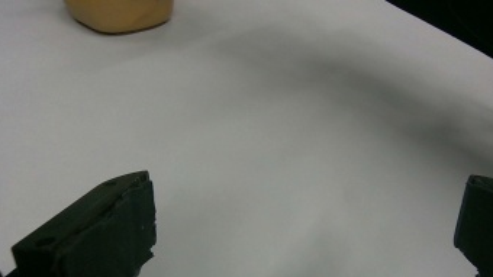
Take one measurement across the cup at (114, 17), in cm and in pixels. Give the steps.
Physical size ~ 7.2 cm
Edges: (73, 17), (170, 17)
Apparent size = 170 - 73 = 97 px
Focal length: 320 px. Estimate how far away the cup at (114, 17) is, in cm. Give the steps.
Distance = focal length * physical size / apparent size = 320 * 7.2 / 97 = 23.8 cm
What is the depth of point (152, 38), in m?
0.250
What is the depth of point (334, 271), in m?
0.160
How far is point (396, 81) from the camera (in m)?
0.310
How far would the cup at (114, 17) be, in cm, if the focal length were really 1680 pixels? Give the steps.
Distance = focal length * physical size / apparent size = 1680 * 7.2 / 97 = 124.7 cm
